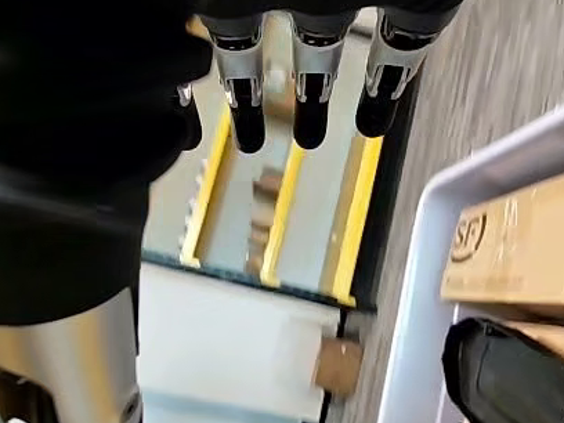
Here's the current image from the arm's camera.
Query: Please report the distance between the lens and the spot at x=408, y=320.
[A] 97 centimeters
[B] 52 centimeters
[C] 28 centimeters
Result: [B] 52 centimeters
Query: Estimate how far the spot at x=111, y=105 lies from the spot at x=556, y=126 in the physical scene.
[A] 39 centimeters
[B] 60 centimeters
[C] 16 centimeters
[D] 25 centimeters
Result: [A] 39 centimeters
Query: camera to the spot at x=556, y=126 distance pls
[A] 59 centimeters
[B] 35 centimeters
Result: [B] 35 centimeters
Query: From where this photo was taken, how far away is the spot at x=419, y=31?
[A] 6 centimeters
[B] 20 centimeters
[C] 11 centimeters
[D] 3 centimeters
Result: [C] 11 centimeters
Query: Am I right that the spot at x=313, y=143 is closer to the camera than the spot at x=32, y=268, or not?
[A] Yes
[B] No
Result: [B] No
